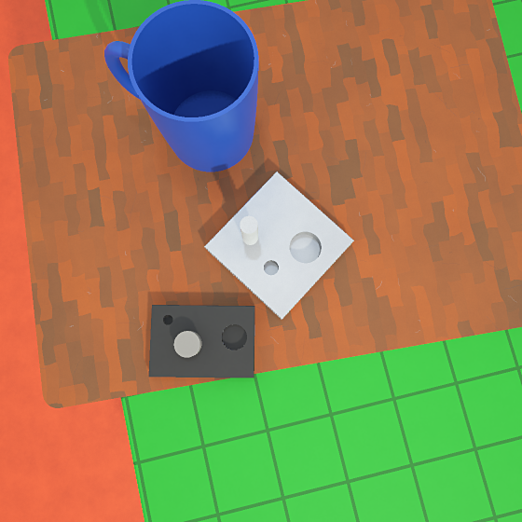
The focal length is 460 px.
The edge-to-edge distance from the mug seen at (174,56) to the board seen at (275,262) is 31 mm.
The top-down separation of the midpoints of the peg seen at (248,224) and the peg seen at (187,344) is 96 mm.
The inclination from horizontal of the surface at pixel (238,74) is 87°.
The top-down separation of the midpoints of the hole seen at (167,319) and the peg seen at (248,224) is 92 mm.
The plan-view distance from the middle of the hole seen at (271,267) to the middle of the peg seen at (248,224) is 30 mm.
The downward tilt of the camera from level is 82°.
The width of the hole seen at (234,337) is 20 mm.
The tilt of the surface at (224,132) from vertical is 2°.
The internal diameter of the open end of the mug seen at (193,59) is 77 mm.
